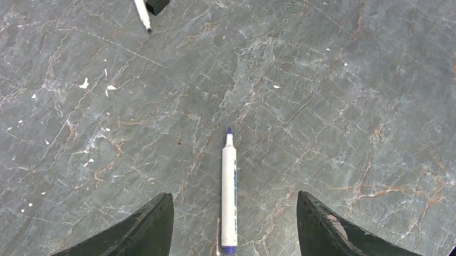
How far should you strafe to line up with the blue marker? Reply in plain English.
My estimate is 0.2 in to the left.
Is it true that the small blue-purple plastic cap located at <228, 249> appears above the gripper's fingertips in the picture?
No.
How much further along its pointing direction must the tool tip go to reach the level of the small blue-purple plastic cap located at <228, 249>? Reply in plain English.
Looks like 1.2 in.
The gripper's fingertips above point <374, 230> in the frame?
Yes.
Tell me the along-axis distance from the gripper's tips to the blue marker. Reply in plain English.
Roughly 3.3 in ahead of the tips.
